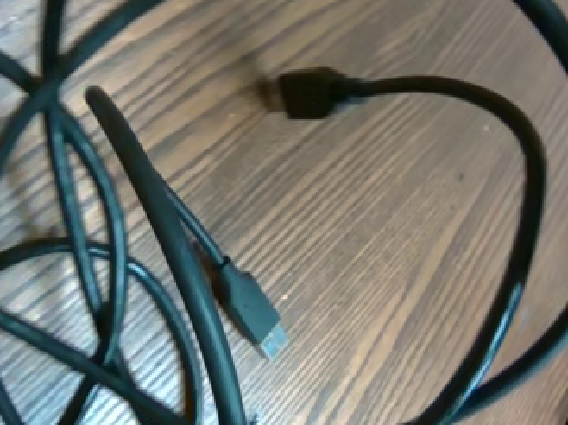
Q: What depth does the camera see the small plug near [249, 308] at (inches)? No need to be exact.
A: 8 inches
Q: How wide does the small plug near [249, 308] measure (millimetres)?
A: 16 millimetres
